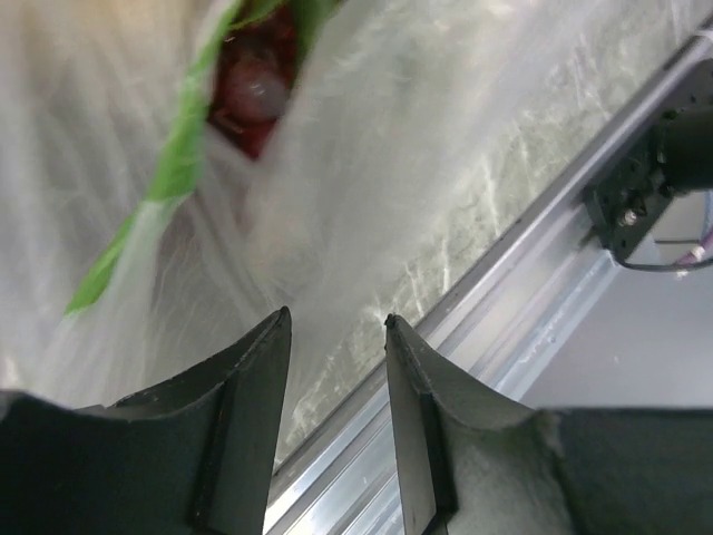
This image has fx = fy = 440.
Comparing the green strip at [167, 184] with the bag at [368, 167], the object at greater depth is the bag.
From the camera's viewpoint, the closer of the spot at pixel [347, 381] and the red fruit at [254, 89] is the red fruit at [254, 89].
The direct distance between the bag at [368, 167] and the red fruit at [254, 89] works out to 6.6 centimeters.
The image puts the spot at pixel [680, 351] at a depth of 39.5 centimeters.
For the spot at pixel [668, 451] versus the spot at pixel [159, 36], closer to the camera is the spot at pixel [668, 451].
